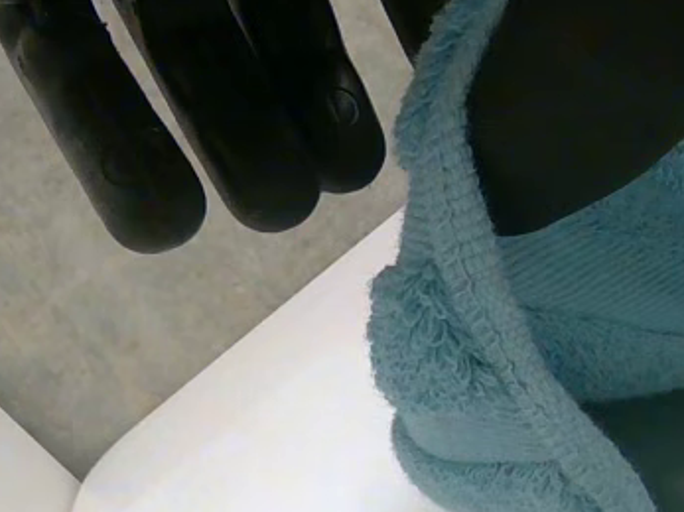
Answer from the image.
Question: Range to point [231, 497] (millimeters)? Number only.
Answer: 449

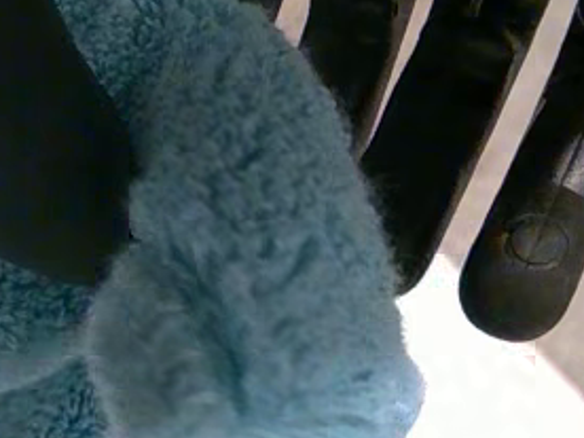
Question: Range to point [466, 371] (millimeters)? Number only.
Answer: 553

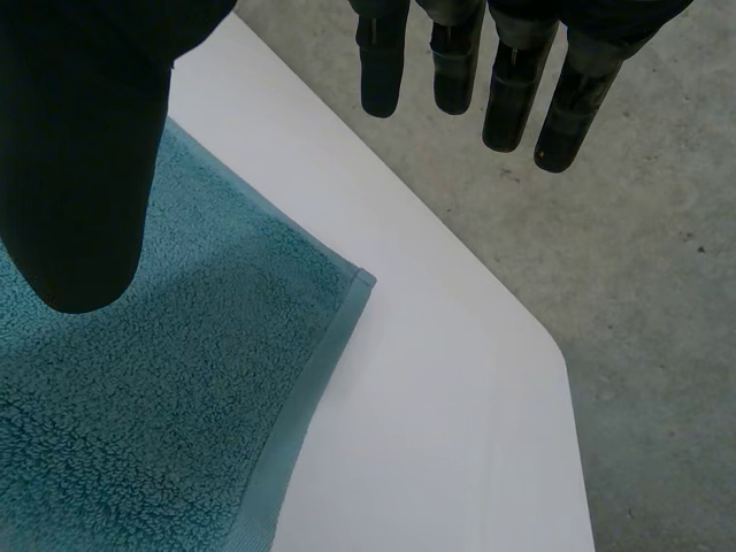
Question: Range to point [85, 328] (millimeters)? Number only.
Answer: 185

